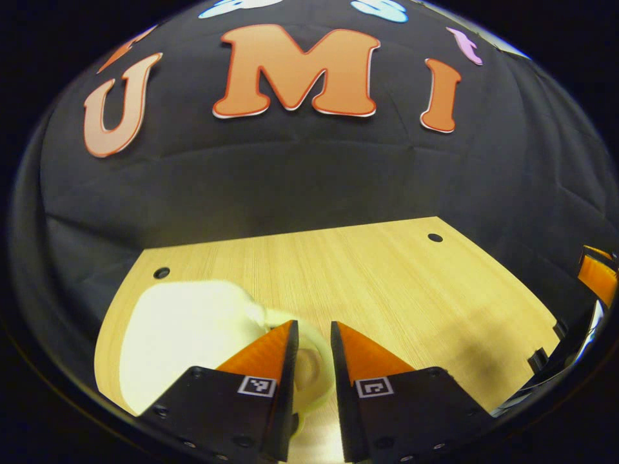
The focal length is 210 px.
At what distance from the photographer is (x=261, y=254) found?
0.54 meters

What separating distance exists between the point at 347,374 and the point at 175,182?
0.54 m

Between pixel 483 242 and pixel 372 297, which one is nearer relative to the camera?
pixel 372 297

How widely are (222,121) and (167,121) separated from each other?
136 millimetres

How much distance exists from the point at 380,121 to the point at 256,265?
0.53m

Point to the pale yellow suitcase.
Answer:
(180, 335)

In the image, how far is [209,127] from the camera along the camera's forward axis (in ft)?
1.17

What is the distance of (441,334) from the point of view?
0.28 metres

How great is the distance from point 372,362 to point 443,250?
0.58m

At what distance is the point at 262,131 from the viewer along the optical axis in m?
0.40

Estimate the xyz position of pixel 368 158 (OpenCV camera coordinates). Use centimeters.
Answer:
(15.7, -22.3, 49.9)

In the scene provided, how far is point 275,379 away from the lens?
0.07 metres

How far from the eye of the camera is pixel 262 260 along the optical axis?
525 mm

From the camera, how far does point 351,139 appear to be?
451 mm

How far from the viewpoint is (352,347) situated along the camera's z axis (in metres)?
0.10

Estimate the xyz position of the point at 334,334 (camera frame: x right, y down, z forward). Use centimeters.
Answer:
(1.6, 7.7, 11.9)

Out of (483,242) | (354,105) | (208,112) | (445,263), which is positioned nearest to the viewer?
(208,112)

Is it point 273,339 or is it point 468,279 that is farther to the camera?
point 468,279
